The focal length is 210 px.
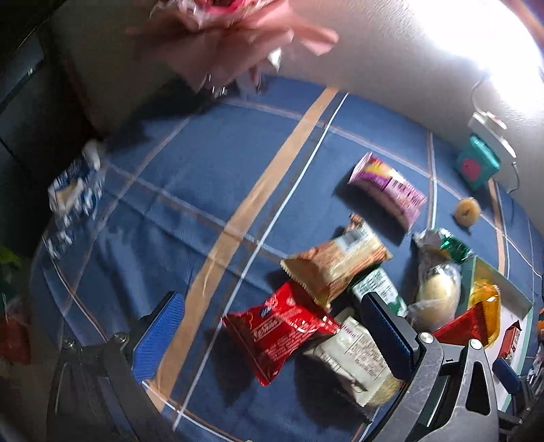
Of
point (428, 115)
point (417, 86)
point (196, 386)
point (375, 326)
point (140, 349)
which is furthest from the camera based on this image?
point (428, 115)

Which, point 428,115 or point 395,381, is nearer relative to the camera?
point 395,381

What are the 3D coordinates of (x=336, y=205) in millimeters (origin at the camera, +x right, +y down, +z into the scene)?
(81, -34, 245)

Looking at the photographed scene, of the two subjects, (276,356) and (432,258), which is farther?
(432,258)

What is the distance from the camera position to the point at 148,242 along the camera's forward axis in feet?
0.768

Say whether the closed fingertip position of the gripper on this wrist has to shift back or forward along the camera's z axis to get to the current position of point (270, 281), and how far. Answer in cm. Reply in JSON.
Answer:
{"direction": "forward", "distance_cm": 8.2}

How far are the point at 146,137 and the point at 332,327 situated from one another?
16.75 inches

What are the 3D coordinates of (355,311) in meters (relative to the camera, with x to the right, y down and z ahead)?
(0.087, 0.079, 0.188)

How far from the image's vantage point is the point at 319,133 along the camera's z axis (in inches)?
11.66

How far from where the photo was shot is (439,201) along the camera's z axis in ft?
0.797

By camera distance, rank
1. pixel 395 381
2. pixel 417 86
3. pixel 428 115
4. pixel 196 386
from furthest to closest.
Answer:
pixel 428 115, pixel 417 86, pixel 196 386, pixel 395 381

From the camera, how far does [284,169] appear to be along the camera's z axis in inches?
10.58

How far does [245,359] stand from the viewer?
18.1cm

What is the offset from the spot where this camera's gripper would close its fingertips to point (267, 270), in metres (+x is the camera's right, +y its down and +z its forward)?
(-0.002, 0.004, 0.087)

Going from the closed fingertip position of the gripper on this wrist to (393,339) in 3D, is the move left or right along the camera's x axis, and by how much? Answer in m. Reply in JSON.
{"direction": "right", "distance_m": 0.053}

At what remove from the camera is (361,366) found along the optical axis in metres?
0.147

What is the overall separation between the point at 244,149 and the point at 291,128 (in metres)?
0.085

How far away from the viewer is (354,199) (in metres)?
0.247

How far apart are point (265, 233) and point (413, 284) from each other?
0.189 meters

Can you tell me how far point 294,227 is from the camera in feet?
0.772

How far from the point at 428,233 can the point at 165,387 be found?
1.157 ft

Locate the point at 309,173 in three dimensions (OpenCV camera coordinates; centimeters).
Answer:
(5.2, -7.7, 26.5)

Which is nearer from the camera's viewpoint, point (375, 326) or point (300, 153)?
point (375, 326)

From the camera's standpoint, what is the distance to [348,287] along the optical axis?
0.191m

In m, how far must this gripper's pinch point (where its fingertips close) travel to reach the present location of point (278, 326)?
0.051

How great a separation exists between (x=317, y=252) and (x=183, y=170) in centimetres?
22.0

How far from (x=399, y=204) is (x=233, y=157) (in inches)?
8.94
